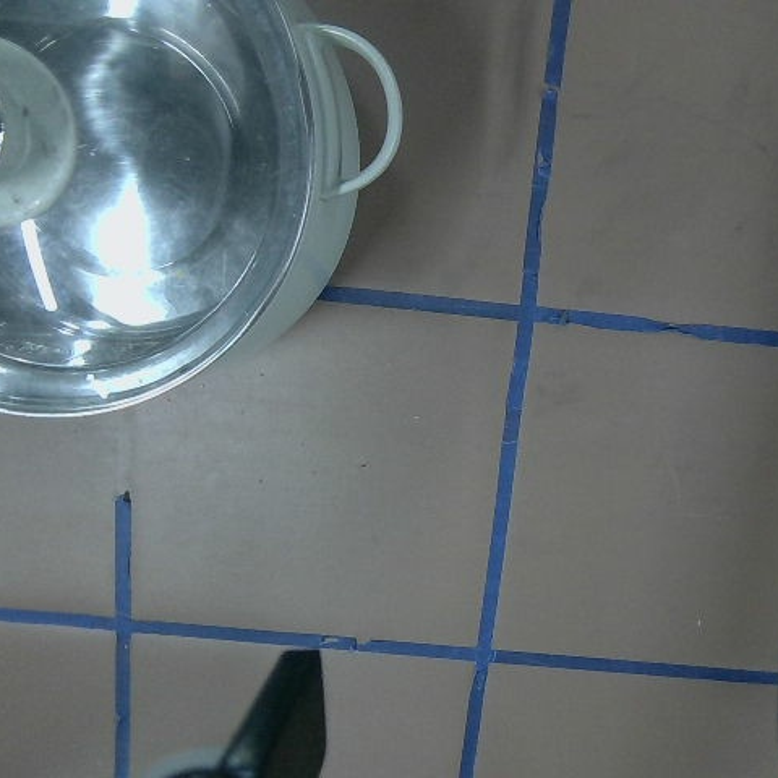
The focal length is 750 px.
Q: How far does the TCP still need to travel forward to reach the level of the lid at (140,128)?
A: 21.9 cm
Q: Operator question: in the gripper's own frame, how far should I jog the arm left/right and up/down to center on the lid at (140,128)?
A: left: 18.1 cm / up: 15.9 cm
